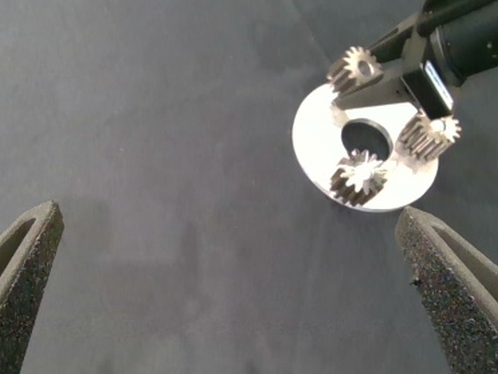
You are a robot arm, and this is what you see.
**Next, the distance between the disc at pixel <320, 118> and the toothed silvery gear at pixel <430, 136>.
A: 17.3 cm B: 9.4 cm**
B

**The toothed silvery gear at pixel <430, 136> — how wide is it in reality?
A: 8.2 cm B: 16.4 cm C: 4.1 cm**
C

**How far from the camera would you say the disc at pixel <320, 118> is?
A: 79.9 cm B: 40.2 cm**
B

